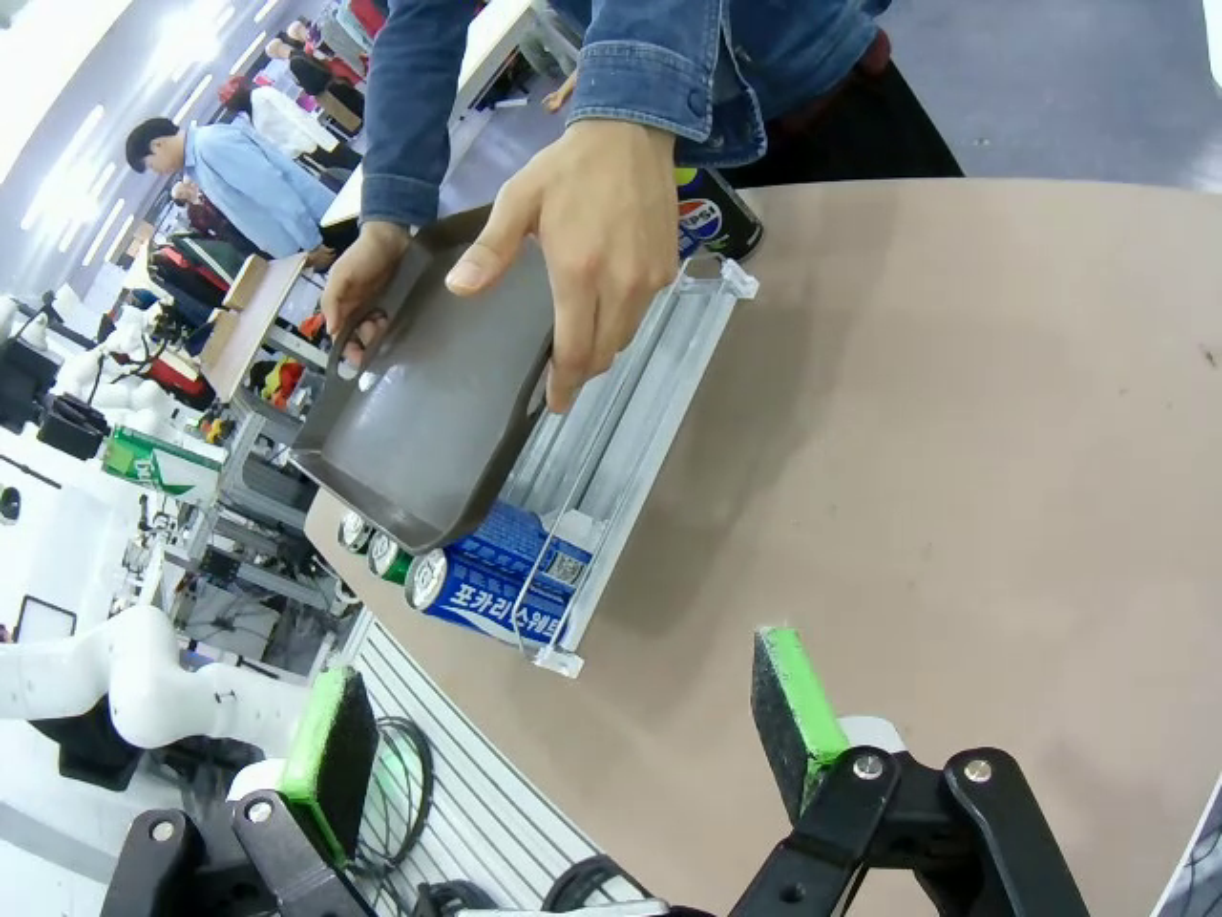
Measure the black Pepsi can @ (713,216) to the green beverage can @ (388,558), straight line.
16.1 in
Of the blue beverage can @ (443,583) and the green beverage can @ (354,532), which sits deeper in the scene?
the green beverage can
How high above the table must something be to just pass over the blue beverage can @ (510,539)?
5.0 in
